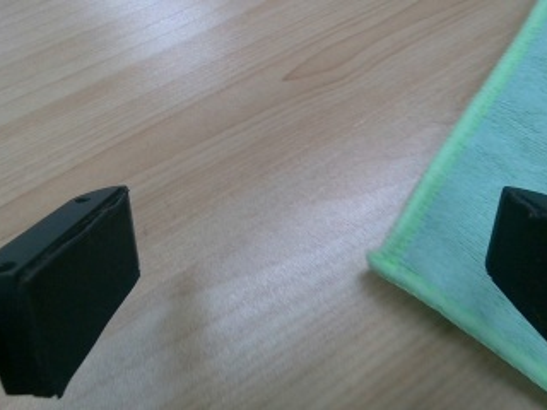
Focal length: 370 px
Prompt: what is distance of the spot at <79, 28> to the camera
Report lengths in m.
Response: 0.177 m

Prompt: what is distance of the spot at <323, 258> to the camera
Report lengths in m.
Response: 0.124 m

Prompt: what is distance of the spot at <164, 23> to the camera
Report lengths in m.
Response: 0.176 m

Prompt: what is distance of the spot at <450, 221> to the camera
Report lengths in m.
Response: 0.128 m

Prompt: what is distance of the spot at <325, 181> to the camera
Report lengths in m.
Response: 0.137 m

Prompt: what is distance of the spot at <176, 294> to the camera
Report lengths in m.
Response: 0.121 m

